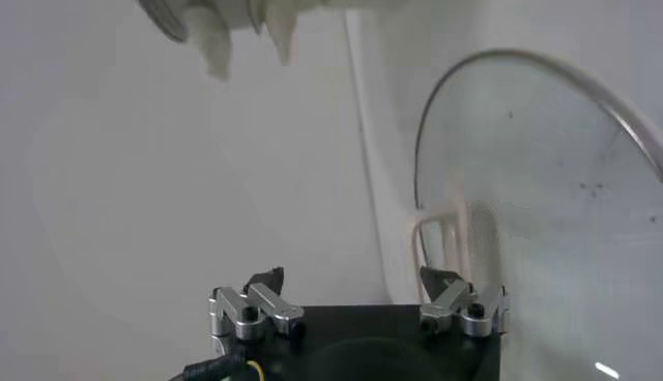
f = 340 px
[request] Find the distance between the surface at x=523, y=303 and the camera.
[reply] The camera is 24.9 centimetres from the surface at x=523, y=303.
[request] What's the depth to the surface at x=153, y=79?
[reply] About 55.5 centimetres from the camera.
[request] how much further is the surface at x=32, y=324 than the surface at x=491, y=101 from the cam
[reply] Depth difference is 36.4 centimetres.
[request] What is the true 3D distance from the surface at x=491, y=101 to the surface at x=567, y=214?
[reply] It comes to 9.2 centimetres.
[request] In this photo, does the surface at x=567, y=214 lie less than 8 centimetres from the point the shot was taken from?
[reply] No.
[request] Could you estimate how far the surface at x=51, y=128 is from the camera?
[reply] The surface at x=51, y=128 sits about 54.9 centimetres away.
